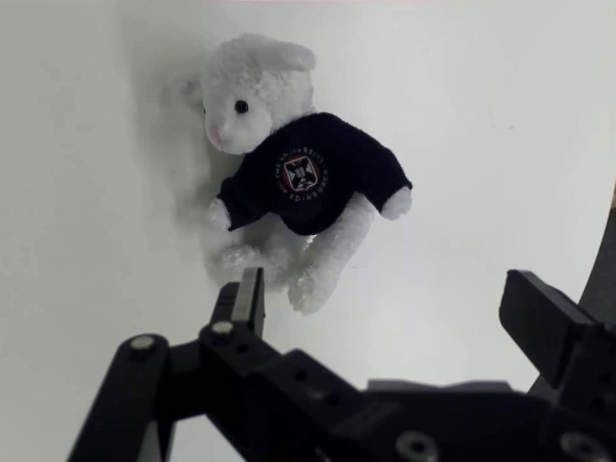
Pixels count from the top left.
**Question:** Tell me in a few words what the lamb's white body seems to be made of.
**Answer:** Soft, fluffy plush fabric

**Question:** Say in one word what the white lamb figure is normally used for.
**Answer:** Play

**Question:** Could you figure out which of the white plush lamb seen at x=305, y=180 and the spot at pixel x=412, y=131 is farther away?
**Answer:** the spot at pixel x=412, y=131

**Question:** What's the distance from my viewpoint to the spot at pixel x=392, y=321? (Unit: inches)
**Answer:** 25.3 inches

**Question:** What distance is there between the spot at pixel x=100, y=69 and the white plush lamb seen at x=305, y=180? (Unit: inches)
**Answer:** 9.0 inches

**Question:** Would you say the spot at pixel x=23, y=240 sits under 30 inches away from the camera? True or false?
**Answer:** true

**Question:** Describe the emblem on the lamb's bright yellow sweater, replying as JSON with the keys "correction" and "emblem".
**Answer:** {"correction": "The sweater is dark navy, not bright yellow", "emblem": "A round university crest with a shield in the middle"}

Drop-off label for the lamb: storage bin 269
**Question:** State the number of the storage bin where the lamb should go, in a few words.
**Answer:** Bin 269

